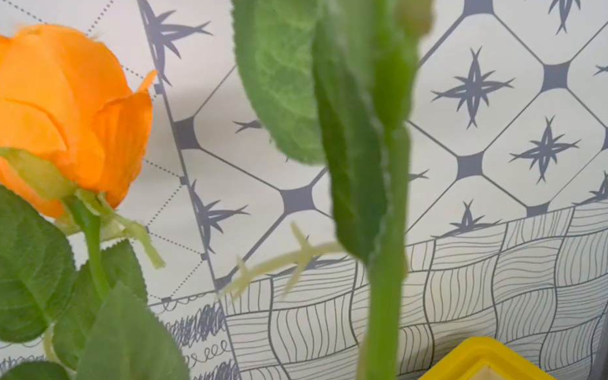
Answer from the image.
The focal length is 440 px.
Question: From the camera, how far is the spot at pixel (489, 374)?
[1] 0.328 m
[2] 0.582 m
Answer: [1] 0.328 m

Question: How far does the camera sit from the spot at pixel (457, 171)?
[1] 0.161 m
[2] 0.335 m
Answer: [2] 0.335 m

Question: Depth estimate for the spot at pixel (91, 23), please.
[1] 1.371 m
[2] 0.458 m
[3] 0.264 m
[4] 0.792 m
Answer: [3] 0.264 m

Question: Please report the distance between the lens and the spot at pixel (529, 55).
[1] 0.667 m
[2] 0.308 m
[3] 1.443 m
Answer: [2] 0.308 m

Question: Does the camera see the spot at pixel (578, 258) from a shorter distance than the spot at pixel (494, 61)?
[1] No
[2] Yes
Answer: [1] No

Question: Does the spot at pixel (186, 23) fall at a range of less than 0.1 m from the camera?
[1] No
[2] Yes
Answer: [1] No

